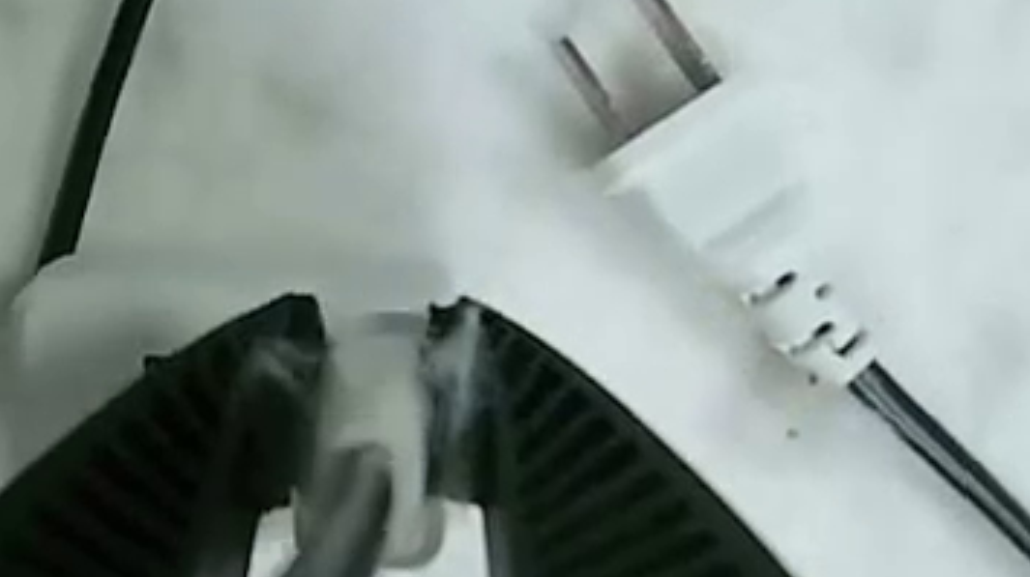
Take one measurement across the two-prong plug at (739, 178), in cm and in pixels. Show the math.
Actual span ≈ 1.8 cm
Opposite edges: (679, 239), (782, 137)
Span in pixels = √((782 − 679)² + (239 − 137)²) = 145 px
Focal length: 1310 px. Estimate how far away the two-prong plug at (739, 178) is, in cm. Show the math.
Distance = focal length × actual span / span in pixels = 1310 × 1.8 / 145 = 16.3 cm
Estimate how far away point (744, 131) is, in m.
0.163
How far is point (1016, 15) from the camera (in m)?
0.169
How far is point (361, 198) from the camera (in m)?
0.166
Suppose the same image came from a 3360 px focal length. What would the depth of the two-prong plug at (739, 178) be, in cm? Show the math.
Distance = focal length × actual span / span in pixels = 3360 × 1.8 / 145 = 41.7 cm
